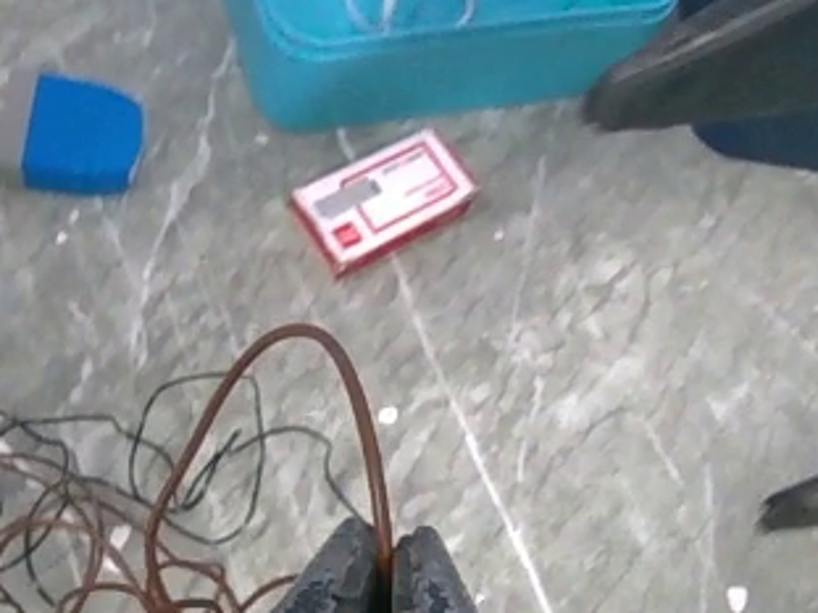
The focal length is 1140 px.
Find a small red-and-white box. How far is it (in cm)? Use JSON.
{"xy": [398, 190], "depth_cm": 46.8}
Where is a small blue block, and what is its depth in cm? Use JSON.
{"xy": [74, 124], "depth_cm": 43.8}
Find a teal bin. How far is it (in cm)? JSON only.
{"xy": [337, 72], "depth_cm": 45.0}
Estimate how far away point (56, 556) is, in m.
0.405
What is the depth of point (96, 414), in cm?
42.4
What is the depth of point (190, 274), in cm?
45.1
